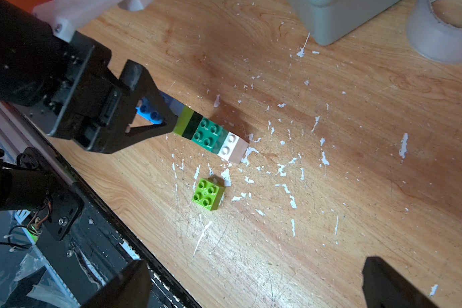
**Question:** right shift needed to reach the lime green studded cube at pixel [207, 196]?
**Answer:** no

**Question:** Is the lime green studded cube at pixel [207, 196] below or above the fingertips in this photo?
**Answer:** above

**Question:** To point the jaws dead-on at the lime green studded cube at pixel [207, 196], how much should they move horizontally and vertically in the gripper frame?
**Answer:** 66 mm left and 108 mm down

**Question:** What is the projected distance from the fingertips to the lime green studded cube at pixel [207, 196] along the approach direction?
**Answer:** 178 mm

